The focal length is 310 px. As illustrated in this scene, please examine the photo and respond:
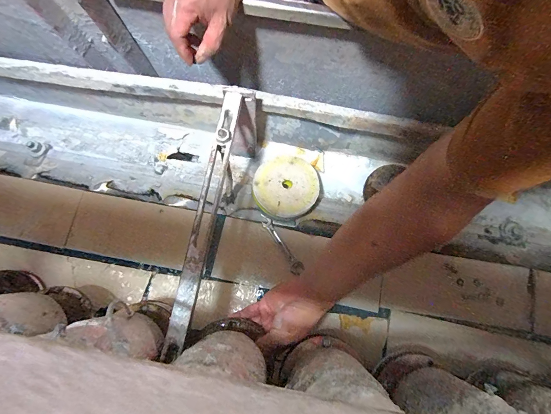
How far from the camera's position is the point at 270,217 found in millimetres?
581

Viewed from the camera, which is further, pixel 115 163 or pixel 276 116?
pixel 115 163

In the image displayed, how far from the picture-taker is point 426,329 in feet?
1.820

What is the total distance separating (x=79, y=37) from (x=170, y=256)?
0.422m

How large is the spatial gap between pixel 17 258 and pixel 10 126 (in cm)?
27.7

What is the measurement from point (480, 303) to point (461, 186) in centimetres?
34.5

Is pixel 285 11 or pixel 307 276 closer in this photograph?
pixel 285 11

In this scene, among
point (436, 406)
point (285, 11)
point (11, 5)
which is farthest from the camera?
point (11, 5)

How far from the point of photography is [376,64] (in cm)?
50.4

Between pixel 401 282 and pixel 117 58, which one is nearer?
pixel 401 282

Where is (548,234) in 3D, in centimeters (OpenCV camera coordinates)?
(52.2, 5.2, 58.4)

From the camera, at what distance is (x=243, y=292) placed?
0.550 metres

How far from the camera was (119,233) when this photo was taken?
578 millimetres

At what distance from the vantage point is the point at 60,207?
579mm

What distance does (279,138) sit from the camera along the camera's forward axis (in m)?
0.614

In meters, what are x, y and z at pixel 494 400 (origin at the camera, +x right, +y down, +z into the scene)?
(0.209, 0.184, 0.292)

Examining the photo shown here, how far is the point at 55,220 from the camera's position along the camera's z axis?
1.873 ft

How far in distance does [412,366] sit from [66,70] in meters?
0.695

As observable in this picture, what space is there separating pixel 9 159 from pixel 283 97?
21.83 inches

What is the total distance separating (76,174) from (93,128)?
4.19 inches

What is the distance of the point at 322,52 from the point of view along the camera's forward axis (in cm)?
50.7

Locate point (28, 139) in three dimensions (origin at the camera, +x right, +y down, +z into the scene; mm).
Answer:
(-502, -138, 631)

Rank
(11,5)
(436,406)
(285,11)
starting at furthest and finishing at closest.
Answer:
(11,5), (285,11), (436,406)
